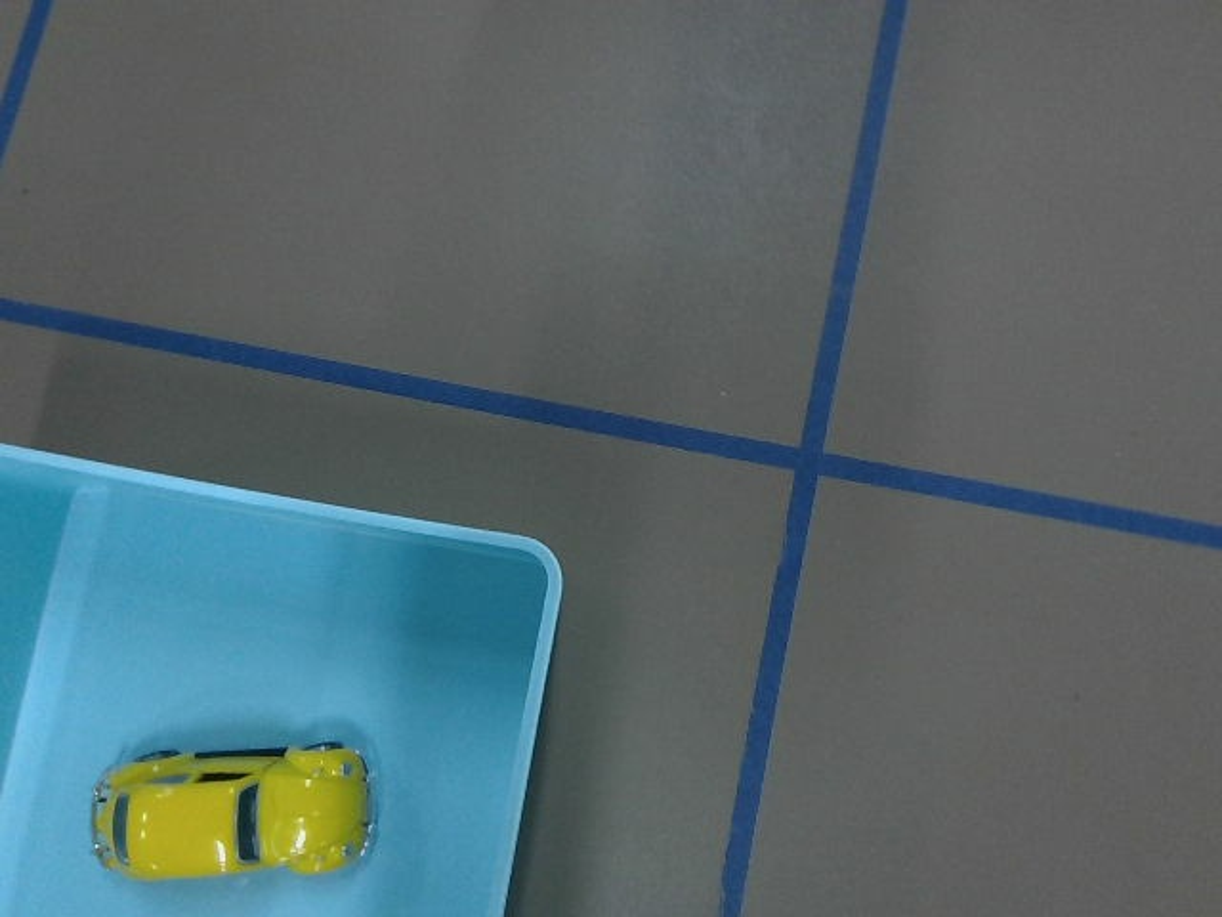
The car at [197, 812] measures 0.048 metres across.
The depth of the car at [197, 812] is 0.350 metres.
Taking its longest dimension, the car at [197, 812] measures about 0.112 metres.
